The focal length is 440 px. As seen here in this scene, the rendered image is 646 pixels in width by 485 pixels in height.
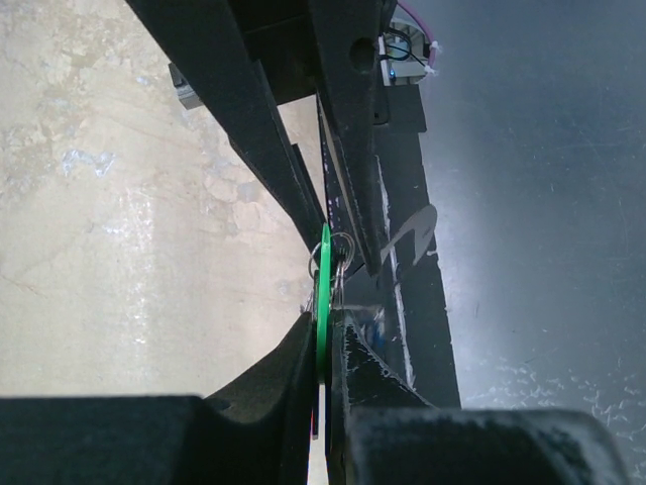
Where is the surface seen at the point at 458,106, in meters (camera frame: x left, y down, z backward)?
(-0.164, -0.163, -0.515)

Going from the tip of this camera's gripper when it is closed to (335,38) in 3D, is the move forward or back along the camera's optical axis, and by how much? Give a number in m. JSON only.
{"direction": "back", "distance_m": 0.033}

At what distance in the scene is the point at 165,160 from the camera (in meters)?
0.508

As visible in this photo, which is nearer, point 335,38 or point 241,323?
point 335,38

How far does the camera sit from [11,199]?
49.6cm

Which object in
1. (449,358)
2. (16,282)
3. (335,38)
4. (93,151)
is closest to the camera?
(335,38)

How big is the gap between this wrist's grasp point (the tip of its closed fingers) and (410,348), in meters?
0.314

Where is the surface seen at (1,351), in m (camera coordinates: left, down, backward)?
(0.320, 0.108, -0.451)

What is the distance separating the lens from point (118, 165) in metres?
0.506

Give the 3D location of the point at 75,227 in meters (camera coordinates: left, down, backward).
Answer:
(0.267, -0.016, -0.486)

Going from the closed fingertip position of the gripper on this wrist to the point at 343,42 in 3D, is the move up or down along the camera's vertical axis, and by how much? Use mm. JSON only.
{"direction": "up", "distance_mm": 78}

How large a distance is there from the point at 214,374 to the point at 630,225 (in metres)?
0.482

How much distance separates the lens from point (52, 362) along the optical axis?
44.7 centimetres

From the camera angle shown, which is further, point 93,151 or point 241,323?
point 93,151

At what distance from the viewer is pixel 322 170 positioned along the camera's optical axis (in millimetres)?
503

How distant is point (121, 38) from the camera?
0.555 metres

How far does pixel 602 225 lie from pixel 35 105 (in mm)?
669

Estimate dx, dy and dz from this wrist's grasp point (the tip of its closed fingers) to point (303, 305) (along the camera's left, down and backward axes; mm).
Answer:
(22, 41, -311)

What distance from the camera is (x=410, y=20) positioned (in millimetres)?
547

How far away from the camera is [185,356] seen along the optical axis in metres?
0.447

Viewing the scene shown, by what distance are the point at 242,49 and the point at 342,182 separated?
2.01 inches

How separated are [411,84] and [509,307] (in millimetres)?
286

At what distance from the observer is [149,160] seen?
0.508m

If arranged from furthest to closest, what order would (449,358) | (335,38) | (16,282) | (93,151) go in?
(93,151) > (16,282) > (449,358) > (335,38)

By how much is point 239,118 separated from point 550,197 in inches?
17.93

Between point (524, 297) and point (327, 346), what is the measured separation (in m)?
0.405

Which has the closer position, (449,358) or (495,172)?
(449,358)
